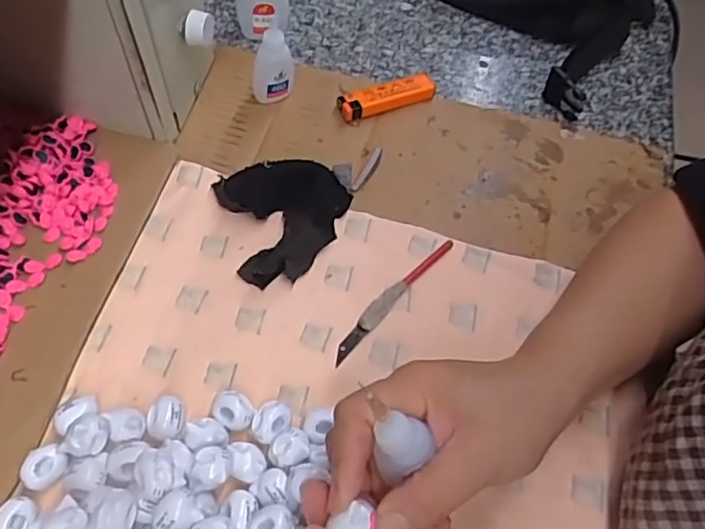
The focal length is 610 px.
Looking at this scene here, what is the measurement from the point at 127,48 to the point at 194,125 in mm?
107

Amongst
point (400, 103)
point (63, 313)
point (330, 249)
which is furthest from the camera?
point (400, 103)

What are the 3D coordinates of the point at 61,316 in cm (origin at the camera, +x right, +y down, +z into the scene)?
(-18.2, 3.3, 37.6)

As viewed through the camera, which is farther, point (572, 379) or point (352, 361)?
point (352, 361)

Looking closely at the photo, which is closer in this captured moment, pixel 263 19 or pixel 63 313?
pixel 63 313

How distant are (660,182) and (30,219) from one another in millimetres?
459

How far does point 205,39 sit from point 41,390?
0.25m

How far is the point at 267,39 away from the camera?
0.45 meters

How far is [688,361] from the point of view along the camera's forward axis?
0.32 m

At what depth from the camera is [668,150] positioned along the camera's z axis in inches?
19.57

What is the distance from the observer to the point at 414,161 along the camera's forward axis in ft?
1.54

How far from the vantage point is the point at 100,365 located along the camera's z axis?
0.38 m

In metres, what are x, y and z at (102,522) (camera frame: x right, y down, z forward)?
(-0.124, 0.127, 0.303)

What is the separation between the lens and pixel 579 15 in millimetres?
539

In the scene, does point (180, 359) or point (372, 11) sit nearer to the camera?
point (180, 359)

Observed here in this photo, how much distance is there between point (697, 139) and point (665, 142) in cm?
135.1

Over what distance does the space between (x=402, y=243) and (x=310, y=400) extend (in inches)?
5.04

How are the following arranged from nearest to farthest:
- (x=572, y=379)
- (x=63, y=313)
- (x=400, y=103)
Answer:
(x=572, y=379) → (x=63, y=313) → (x=400, y=103)

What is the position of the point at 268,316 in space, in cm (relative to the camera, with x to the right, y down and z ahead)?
(-5.5, 3.4, 40.3)

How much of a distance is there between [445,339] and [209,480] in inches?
6.71

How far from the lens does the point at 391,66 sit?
1.728 feet

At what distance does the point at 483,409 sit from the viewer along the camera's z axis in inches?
11.33

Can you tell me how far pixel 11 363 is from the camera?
0.36 meters
